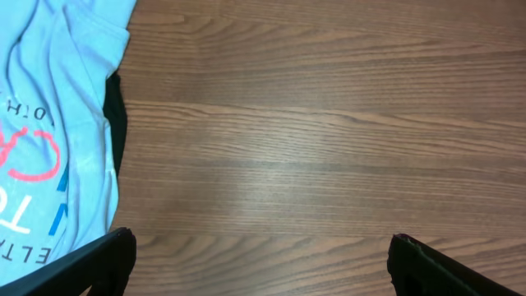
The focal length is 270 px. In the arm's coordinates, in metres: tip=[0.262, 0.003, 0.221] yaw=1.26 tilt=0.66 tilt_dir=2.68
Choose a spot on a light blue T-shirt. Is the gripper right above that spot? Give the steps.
Light blue T-shirt: at (64, 36)
Where the gripper would land: (240, 214)
Gap right in the image ≈ -0.208 m
Gap up in the image ≈ 0.197 m
Image right, in the arm's axes = (cos(yaw), sin(yaw)) = (cos(1.26), sin(1.26)) = (0.306, 0.952)
Image up, in the arm's axes = (-sin(yaw), cos(yaw)) = (-0.952, 0.306)
Move = gap right × image right + gap up × image up = -0.208 × (0.306, 0.952) + 0.197 × (-0.952, 0.306) = (-0.251, -0.138) m
Goal = tip + move = (0.262, 0.003) + (-0.251, -0.138) = (0.011, -0.135) m
Length of the move = √((-0.251)² + (-0.138)²) = 0.286 m
Lined up (within 0.02 m)? 0.286 ≥ 0.02, so no
